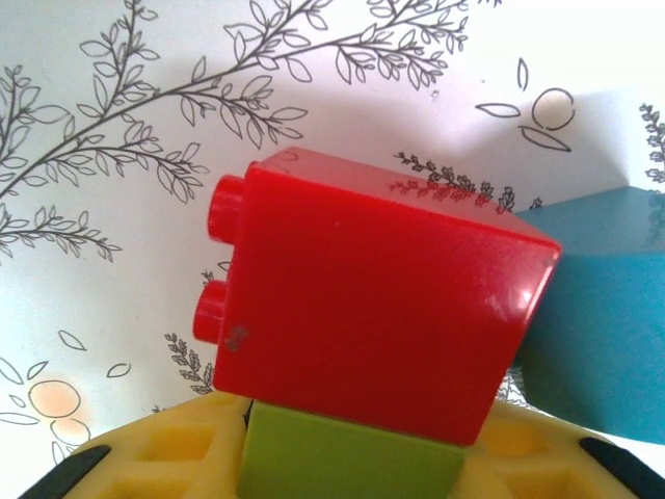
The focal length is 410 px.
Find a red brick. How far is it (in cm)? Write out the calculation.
Position in the image: (374, 311)
Edge pixels: (231, 262), (522, 335)
Apparent size = sqrt((522 - 231)^2 + (335 - 262)^2) = 300 px
Physical size: about 3.9 cm
Depth = focal length * physical size / apparent size = 410 * 3.9 / 300 = 5.3 cm
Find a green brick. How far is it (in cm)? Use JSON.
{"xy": [349, 463], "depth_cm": 6.0}
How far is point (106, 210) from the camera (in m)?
0.081
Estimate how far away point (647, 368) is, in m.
0.055
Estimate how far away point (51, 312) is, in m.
0.089
